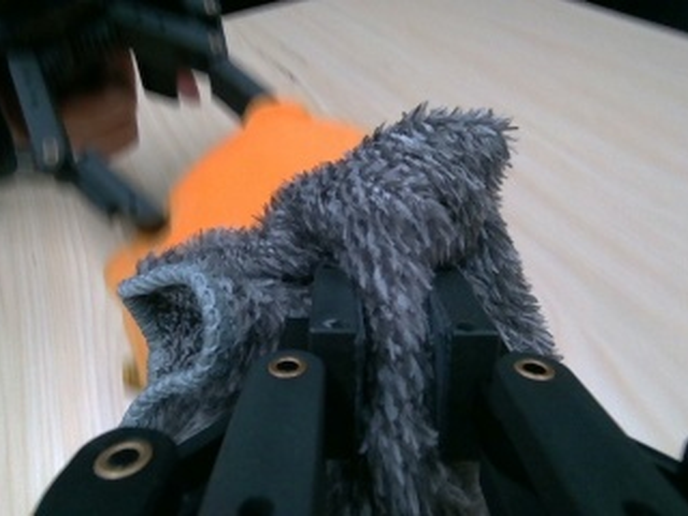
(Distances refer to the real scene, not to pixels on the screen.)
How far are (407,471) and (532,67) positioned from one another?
42.2 centimetres

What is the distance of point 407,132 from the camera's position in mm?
91

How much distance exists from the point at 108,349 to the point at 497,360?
208mm

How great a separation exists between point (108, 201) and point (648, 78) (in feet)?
1.38

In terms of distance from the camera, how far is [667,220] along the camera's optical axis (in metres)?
0.27

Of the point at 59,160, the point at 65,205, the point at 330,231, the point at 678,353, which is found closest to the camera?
the point at 330,231

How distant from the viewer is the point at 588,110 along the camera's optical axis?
13.95 inches

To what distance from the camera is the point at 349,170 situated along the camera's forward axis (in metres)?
0.09

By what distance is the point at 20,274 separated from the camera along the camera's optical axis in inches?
10.35

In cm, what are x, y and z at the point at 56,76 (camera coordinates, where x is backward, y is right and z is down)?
(-19.9, -12.4, -7.9)

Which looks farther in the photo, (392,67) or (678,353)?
(392,67)

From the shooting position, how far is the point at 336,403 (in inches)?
2.78

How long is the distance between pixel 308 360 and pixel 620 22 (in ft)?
1.81

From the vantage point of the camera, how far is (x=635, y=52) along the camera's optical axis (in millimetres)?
420

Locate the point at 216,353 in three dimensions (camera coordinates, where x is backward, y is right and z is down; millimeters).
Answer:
(-81, -22, 17)

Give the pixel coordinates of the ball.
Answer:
[250,181]

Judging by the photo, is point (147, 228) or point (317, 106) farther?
point (317, 106)

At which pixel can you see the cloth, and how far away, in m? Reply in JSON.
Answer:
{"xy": [388, 267], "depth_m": 0.080}

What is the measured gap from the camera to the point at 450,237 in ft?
0.28
